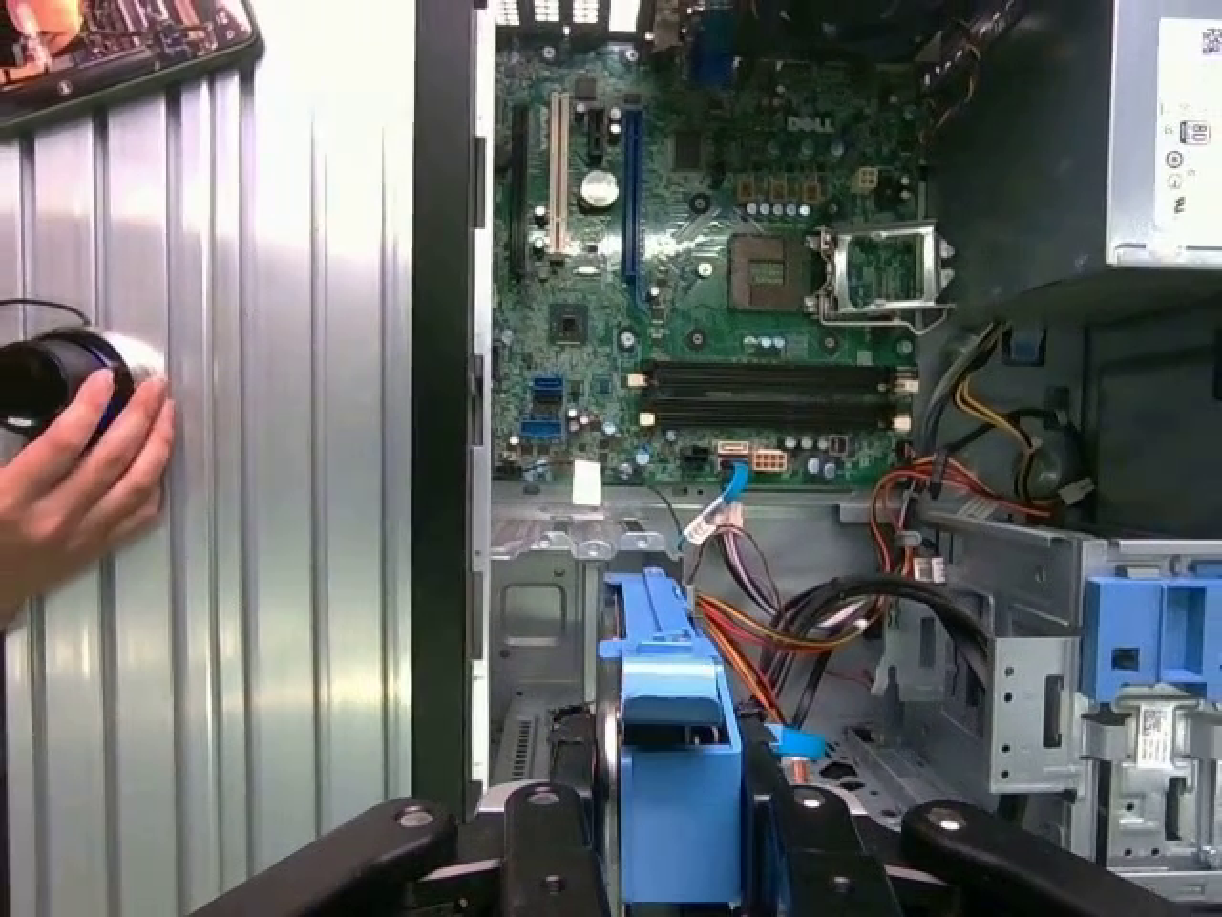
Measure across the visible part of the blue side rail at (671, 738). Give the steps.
True size ≈ 2.2 cm
Edges: (616, 743), (740, 732)
Size in pixels = √((740 − 616)² + (743 − 732)²) = 124 px
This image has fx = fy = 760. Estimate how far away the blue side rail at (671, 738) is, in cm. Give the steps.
Distance from the camera = focal length × true size ÷ size in pixels = 760 × 2.2 ÷ 124 = 13.5 cm
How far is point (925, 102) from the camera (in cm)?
41.9
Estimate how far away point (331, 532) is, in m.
0.43
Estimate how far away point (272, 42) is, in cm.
41.9
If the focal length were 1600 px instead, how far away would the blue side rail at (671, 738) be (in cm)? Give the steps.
Distance from the camera = focal length × true size ÷ size in pixels = 1600 × 2.2 ÷ 124 = 28.4 cm
